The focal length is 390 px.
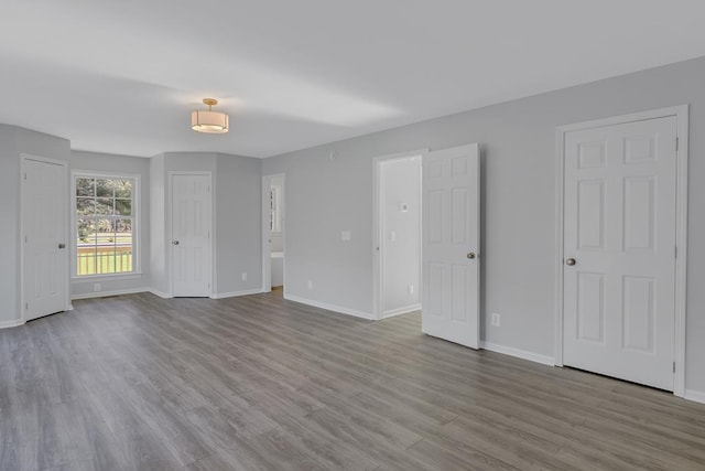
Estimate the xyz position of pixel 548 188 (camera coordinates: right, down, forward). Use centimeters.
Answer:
(179, -43, 357)

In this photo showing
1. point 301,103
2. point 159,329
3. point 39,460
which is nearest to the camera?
point 39,460

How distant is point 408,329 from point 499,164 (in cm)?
219

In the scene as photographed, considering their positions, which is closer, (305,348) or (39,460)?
(39,460)

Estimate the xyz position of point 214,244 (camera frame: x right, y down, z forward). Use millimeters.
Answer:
(-2382, 152, 6727)

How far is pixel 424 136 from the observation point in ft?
15.1

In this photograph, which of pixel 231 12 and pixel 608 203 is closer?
pixel 231 12

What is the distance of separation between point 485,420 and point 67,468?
7.96ft

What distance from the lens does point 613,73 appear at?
10.2 ft

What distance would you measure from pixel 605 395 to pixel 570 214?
1.48 metres

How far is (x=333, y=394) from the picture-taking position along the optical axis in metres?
2.97

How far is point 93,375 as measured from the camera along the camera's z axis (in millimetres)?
3330

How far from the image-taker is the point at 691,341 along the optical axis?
2857mm

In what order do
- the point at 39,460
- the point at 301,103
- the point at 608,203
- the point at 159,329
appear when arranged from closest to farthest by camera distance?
the point at 39,460 → the point at 608,203 → the point at 301,103 → the point at 159,329

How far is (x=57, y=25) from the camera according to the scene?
2.37 meters

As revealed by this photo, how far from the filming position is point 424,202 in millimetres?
4477

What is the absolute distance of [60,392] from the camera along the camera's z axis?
118 inches

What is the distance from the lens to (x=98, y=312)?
18.6 ft

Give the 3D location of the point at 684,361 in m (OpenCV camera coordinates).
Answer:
(2.45, 0.93, 2.88)

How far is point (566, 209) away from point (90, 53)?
3.96 metres

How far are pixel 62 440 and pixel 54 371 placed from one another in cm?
141

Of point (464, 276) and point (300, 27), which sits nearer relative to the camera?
point (300, 27)

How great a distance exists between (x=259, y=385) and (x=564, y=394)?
2.36 metres
